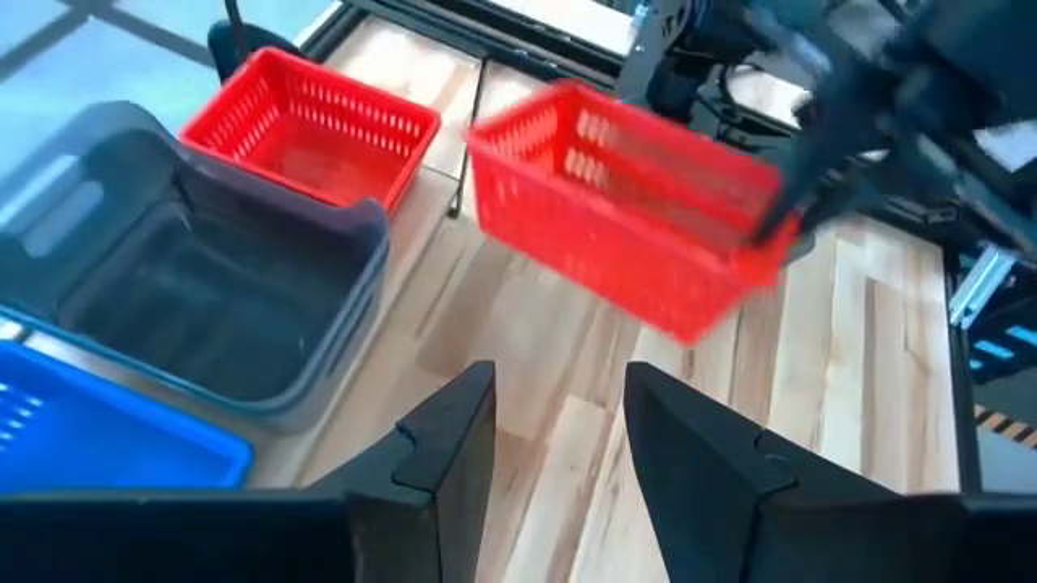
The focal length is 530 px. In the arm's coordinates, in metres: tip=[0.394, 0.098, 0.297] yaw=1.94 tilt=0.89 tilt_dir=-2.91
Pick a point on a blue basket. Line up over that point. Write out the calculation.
Blue basket: pixel (91, 436)
Where the gripper would land: (464, 538)
Error right in the image: about -0.238 m
Error up in the image: about 0.048 m
Image right, in the arm's axes = (cos(yaw), sin(yaw)) = (cos(1.94), sin(1.94)) = (-0.361, 0.933)
Image up, in the arm's axes = (-sin(yaw), cos(yaw)) = (-0.933, -0.361)
Move = error right * image right + error up * image up = -0.238 * (-0.361, 0.933) + 0.048 * (-0.933, -0.361) = (0.041, -0.239) m
New position = tip + move = (0.394, 0.098) + (0.041, -0.239) = (0.435, -0.141) m
Length of the move = sqrt(0.041^2 + (-0.239)^2) = 0.242 m
Lined up before the move (within 0.02 m)? 0.242 >= 0.02, so no
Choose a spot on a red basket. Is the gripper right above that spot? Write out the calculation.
Red basket: pixel (315, 130)
Where the gripper would land: (464, 538)
Error right in the image: about -0.156 m
Error up in the image: about 0.325 m
Image right, in the arm's axes = (cos(yaw), sin(yaw)) = (cos(1.94), sin(1.94)) = (-0.361, 0.933)
Image up, in the arm's axes = (-sin(yaw), cos(yaw)) = (-0.933, -0.361)
Move = error right * image right + error up * image up = -0.156 * (-0.361, 0.933) + 0.325 * (-0.933, -0.361) = (-0.247, -0.263) m
New position = tip + move = (0.394, 0.098) + (-0.247, -0.263) = (0.147, -0.165) m
Length of the move = sqrt((-0.247)^2 + (-0.263)^2) = 0.361 m
Lined up (within 0.02 m)? 0.361 >= 0.02, so no
